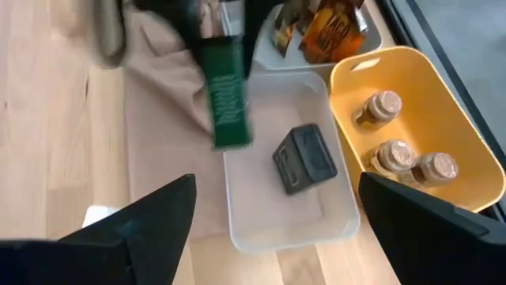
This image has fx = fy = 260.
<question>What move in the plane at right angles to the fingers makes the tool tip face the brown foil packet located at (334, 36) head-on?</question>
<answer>Right by 9.4 centimeters and up by 6.8 centimeters</answer>
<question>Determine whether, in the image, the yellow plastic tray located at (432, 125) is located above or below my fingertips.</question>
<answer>Above</answer>
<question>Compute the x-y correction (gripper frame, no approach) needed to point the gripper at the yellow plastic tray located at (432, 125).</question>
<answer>Right by 22.2 centimeters and down by 3.9 centimeters</answer>
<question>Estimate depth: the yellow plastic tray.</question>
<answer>32.9 centimeters</answer>
